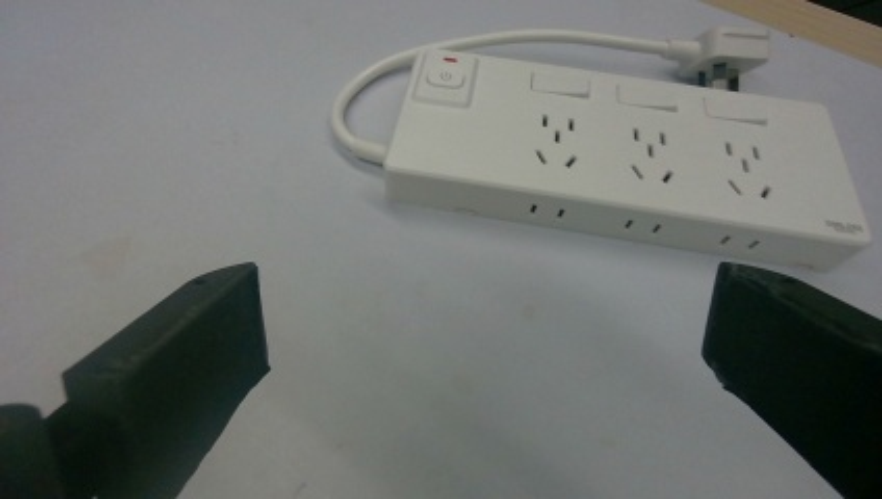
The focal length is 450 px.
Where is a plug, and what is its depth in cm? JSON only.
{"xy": [731, 46], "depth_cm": 23.9}
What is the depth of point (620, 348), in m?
0.19
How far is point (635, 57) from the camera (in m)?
0.28
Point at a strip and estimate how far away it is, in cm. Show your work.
Location: (627, 156)
Opposite edges: (350, 84), (842, 156)
Span in pixels = √((842 - 350)² + (156 - 84)²) = 497 px
True span ≈ 24.8 cm
Depth = focal length · true span / span in pixels = 450 · 24.8 / 497 = 22.5 cm
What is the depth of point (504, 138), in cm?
21.2
